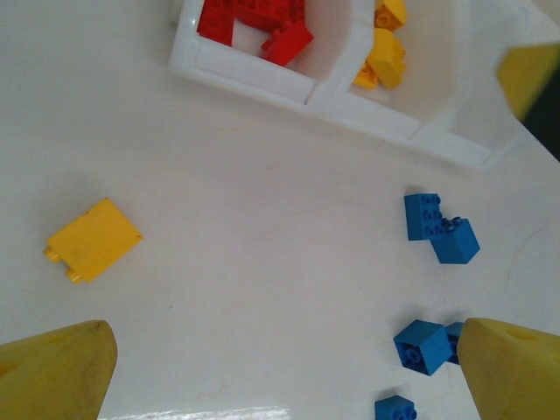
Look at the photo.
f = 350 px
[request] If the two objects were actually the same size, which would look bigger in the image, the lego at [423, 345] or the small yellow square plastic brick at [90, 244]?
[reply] the small yellow square plastic brick
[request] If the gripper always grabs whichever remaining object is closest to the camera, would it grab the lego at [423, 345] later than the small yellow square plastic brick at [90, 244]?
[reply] yes
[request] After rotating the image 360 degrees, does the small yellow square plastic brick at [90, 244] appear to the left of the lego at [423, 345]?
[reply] yes
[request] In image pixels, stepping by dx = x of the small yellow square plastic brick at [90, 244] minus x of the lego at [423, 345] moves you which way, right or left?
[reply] left
